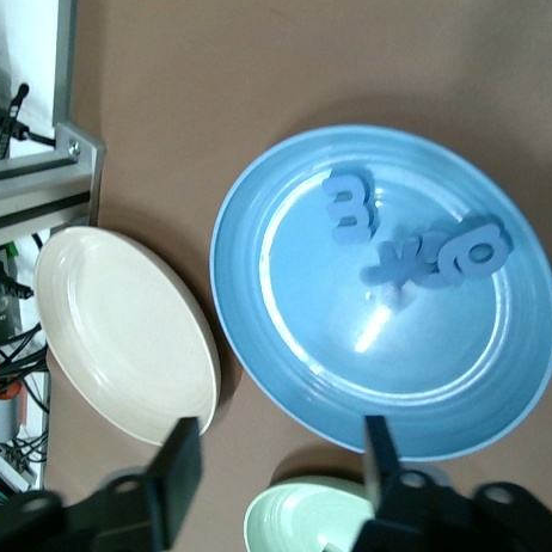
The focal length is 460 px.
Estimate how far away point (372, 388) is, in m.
0.297
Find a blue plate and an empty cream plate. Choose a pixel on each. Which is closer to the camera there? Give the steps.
Blue plate: at (441, 361), depth: about 26.6 cm
Empty cream plate: at (124, 330), depth: about 39.6 cm
Compare the depths: 26.6 < 39.6
Closer: blue plate
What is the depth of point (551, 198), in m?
0.213
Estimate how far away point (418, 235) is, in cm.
24.3
